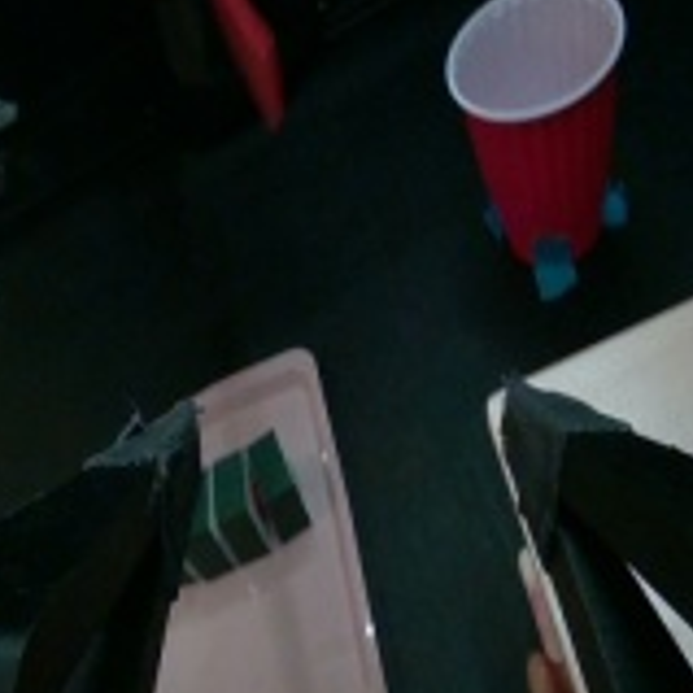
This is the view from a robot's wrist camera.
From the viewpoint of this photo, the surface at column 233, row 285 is 56.7 cm away.
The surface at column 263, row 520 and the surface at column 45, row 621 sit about 34.0 cm from each other.
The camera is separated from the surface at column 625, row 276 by 43.6 cm.
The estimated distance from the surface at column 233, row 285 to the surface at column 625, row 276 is 30.0 cm.
